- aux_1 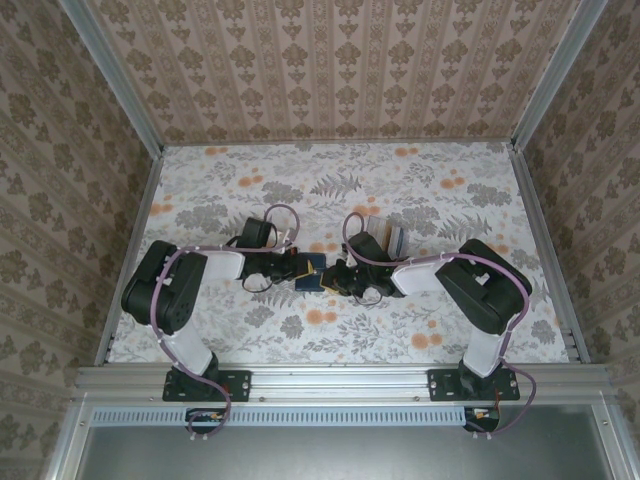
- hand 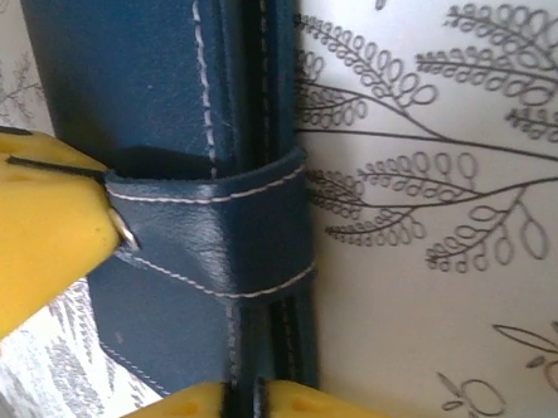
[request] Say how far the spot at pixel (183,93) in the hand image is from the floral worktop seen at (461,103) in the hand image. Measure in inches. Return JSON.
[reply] {"value_in": 1.6}
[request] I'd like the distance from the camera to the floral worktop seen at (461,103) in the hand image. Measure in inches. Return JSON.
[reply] {"value_in": 2.5}
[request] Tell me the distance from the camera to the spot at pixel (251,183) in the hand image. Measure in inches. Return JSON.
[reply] {"value_in": 2.8}
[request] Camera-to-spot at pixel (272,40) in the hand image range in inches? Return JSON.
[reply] {"value_in": 2.9}
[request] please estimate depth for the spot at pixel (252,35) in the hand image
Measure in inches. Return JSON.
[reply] {"value_in": 2.9}
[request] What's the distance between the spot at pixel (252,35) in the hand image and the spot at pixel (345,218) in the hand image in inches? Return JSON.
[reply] {"value_in": 1.3}
